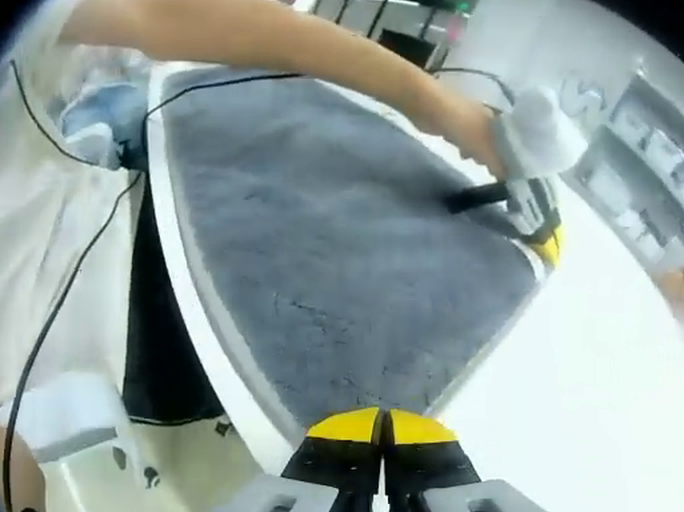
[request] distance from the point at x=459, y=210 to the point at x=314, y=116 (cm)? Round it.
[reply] 22 cm
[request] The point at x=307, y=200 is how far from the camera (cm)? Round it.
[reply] 21 cm
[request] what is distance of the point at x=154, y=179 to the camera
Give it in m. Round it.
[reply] 0.19 m
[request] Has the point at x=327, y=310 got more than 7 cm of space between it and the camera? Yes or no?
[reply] yes
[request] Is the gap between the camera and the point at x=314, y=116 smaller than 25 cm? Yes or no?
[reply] no
